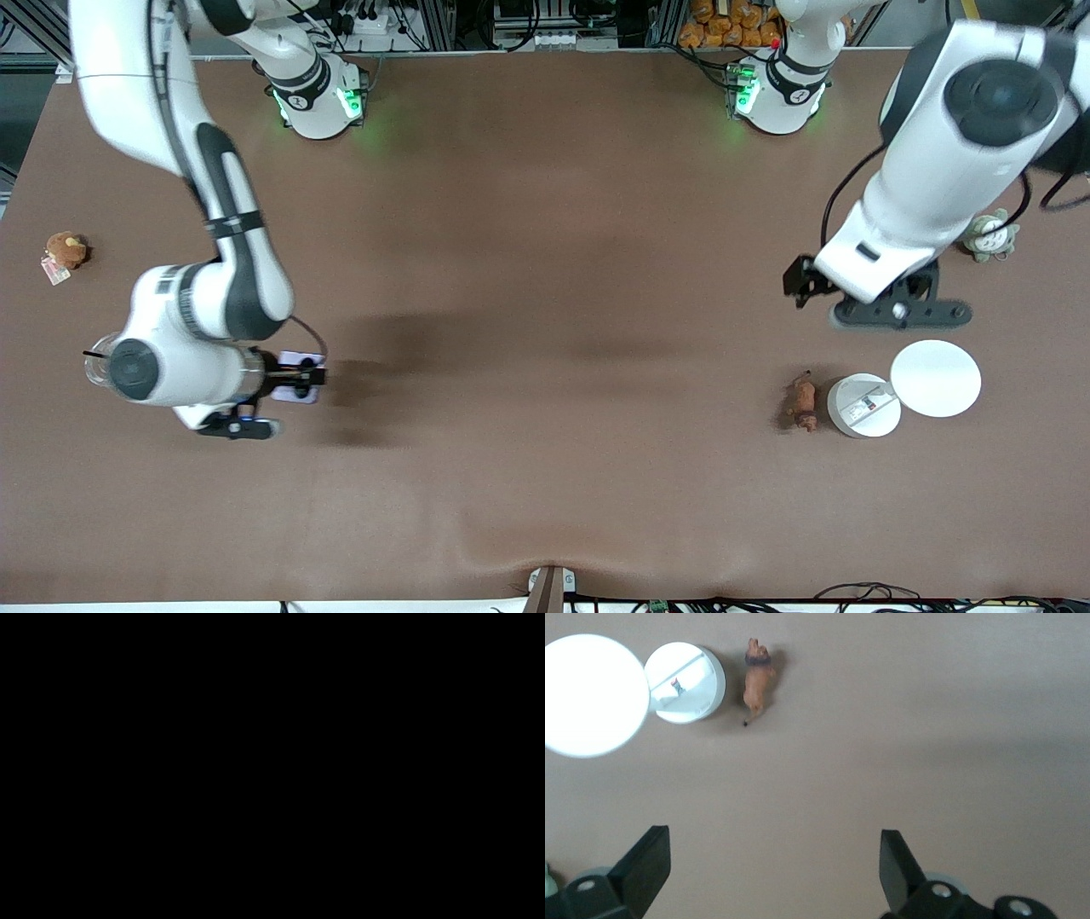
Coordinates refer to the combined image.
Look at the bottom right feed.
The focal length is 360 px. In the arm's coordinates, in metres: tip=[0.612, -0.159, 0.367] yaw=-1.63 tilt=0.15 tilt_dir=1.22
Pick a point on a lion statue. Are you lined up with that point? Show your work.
Lion statue: pixel (757, 682)
Where the gripper would land: (828, 744)
Gap right in the image: about -0.090 m
Gap up in the image: about 0.093 m
Image right, in the arm's axes = (cos(yaw), sin(yaw)) = (cos(-1.63), sin(-1.63)) = (-0.059, -0.998)
Image up, in the arm's axes = (-sin(yaw), cos(yaw)) = (0.998, -0.059)
Move = gap right * image right + gap up * image up = -0.090 * (-0.059, -0.998) + 0.093 * (0.998, -0.059) = (0.098, 0.084) m
Goal = tip + move = (0.612, -0.159) + (0.098, 0.084) = (0.710, -0.075) m
Length of the move = sqrt(0.098^2 + 0.084^2) = 0.129 m
Lined up (within 0.02 m)? 0.129 >= 0.02, so no
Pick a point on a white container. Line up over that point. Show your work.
White container: pixel (687, 683)
Where the gripper would land: (828, 744)
Gap right in the image: about -0.206 m
Gap up in the image: about 0.096 m
Image right, in the arm's axes = (cos(yaw), sin(yaw)) = (cos(-1.63), sin(-1.63)) = (-0.059, -0.998)
Image up, in the arm's axes = (-sin(yaw), cos(yaw)) = (0.998, -0.059)
Move = gap right * image right + gap up * image up = -0.206 * (-0.059, -0.998) + 0.096 * (0.998, -0.059) = (0.108, 0.200) m
Goal = tip + move = (0.612, -0.159) + (0.108, 0.200) = (0.720, 0.041) m
Length of the move = sqrt(0.108^2 + 0.200^2) = 0.227 m
Already lined up (within 0.02 m)? 0.227 >= 0.02, so no
